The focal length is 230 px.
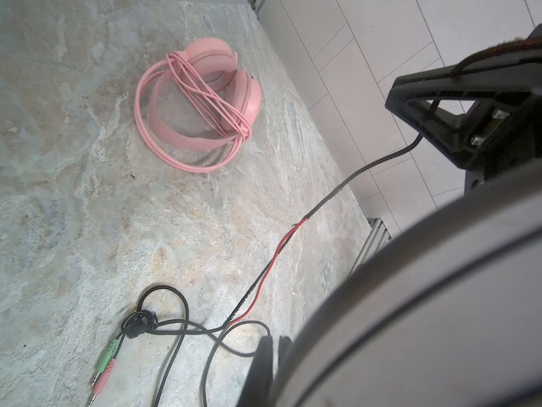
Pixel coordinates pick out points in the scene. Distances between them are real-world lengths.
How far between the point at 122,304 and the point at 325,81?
0.706 metres

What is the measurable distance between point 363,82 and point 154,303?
2.245ft

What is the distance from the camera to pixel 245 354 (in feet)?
1.213

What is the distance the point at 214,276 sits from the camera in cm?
37.5

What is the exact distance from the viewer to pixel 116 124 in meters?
0.354

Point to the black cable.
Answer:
(276, 253)

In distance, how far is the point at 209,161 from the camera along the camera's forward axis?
0.435 meters

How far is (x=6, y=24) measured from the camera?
31.1cm

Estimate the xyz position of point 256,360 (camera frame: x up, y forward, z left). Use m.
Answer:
(-0.052, 0.077, 0.005)

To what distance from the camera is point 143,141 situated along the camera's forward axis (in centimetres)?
37.2

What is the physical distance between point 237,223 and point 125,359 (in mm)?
243

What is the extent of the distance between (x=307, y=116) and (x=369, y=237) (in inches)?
15.57

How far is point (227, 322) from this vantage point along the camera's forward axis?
1.202ft

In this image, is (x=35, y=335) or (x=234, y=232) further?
(x=234, y=232)

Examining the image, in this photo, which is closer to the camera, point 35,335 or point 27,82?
point 35,335

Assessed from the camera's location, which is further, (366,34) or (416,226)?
(366,34)

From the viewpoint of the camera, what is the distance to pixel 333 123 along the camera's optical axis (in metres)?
0.736

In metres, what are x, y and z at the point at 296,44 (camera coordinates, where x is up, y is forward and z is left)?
(0.436, 0.697, -0.074)
